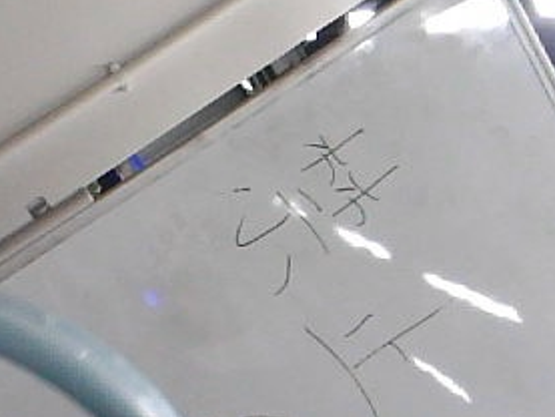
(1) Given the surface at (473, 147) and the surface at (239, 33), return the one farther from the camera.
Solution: surface at (239, 33)
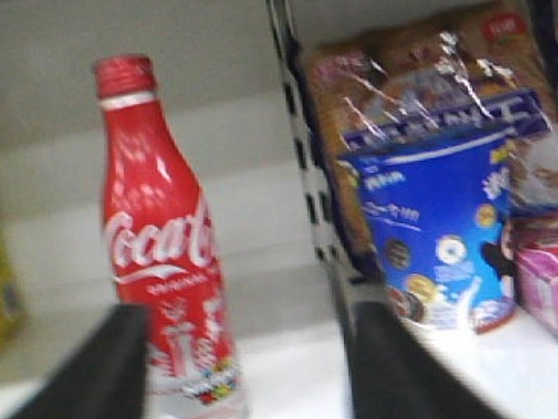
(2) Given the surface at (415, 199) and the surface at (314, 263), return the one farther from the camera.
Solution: surface at (314, 263)
